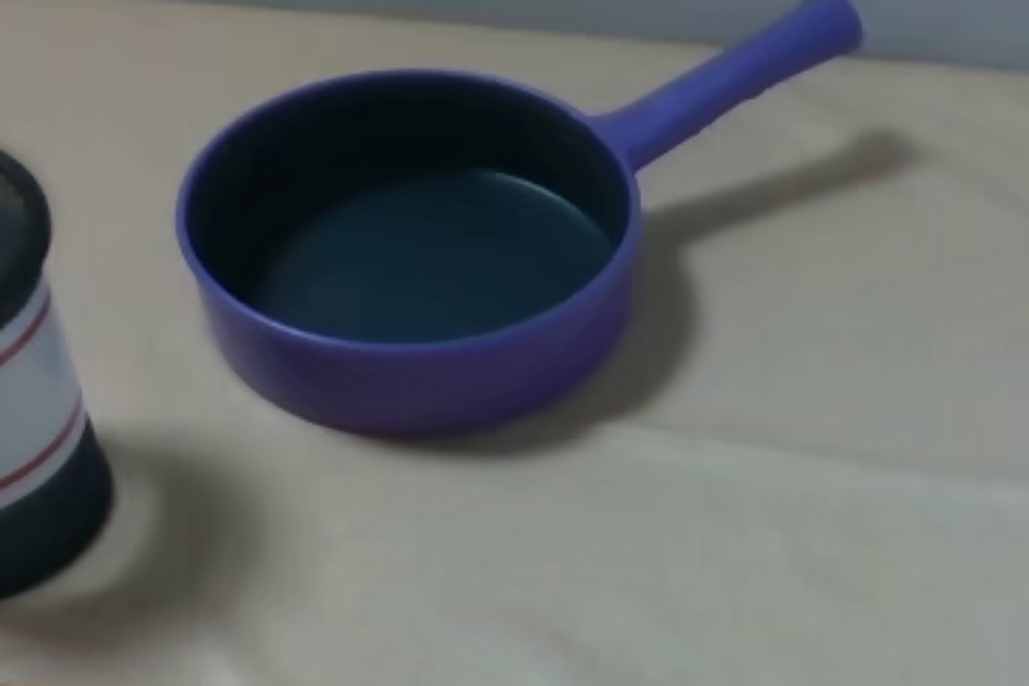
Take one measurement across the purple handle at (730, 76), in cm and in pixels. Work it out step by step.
True size ≈ 9.8 cm
Edge pixels: (613, 143), (852, 8)
Size in the image = √((852 - 613)² + (143 - 8)²) = 274 px
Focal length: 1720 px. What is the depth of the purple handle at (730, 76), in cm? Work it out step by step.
Depth = focal length × true size / size in the image = 1720 × 9.8 / 274 = 61.5 cm
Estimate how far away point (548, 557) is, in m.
0.50
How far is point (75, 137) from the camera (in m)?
0.62
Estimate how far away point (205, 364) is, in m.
0.55
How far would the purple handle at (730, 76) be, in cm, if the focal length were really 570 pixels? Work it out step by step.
Depth = focal length × true size / size in the image = 570 × 9.8 / 274 = 20.4 cm
